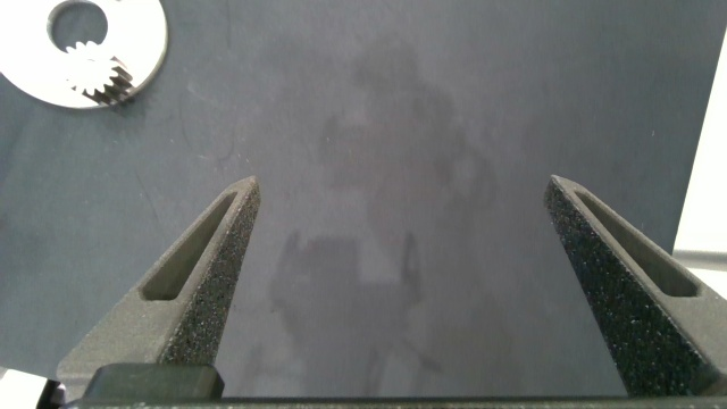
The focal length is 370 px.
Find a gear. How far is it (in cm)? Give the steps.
Location: (99, 77)
Opposite edges: (84, 95), (106, 54)
Apparent size = sqrt((106 - 84)^2 + (95 - 54)^2) = 47 px
Physical size: about 3.7 cm
Distance = focal length * physical size / apparent size = 370 * 3.7 / 47 = 29.1 cm
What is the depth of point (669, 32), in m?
0.389
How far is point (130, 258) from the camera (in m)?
0.311
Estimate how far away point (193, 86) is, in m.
0.327
